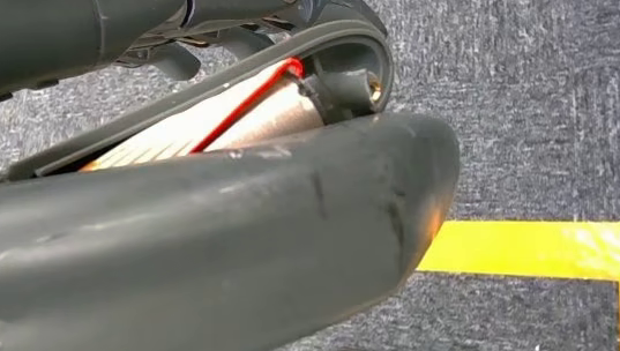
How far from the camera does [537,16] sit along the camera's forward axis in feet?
2.22

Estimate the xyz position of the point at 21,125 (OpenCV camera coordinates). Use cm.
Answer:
(-70.3, -12.2, 113.3)

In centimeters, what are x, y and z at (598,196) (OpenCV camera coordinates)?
(34.1, 2.4, 63.7)

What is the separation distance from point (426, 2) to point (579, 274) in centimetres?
40.4

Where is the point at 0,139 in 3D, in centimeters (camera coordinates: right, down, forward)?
(-77.0, -8.9, 115.1)

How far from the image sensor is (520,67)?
26.67 inches

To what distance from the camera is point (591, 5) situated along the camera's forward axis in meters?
0.66

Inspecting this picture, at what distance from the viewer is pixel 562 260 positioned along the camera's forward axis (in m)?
0.64

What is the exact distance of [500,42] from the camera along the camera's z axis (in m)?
0.69

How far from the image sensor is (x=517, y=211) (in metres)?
0.66

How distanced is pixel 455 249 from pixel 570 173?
16.6 cm

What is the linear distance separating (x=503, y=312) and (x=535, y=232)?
0.349 ft

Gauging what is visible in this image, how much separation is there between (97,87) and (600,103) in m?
0.92

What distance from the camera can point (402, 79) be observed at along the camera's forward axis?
0.73 m

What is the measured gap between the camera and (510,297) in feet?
2.16

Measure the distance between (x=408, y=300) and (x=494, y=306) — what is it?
10.6cm

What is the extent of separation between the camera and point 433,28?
719mm

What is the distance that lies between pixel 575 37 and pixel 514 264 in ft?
0.97
